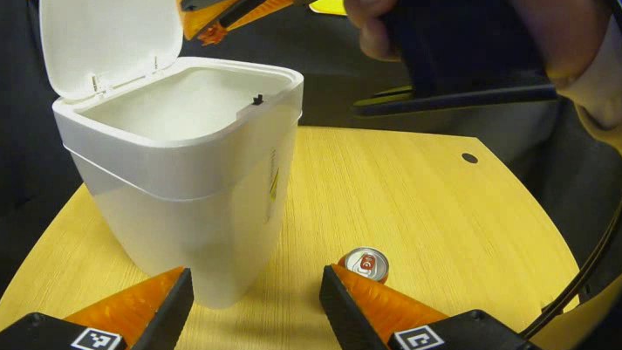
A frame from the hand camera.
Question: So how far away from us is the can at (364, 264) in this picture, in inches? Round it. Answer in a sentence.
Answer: The can at (364, 264) lies at roughly 11in from the camera.

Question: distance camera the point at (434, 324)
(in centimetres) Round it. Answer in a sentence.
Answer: The range from the camera to the point at (434, 324) is 8cm.

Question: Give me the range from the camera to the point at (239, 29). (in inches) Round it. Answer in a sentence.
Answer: Seen from the camera, the point at (239, 29) lies at a depth of 19in.

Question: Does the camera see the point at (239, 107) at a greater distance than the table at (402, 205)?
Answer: No.

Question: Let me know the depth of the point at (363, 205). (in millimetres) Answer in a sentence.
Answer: The point at (363, 205) is at a depth of 496mm.

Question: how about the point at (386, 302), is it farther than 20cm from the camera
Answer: No.

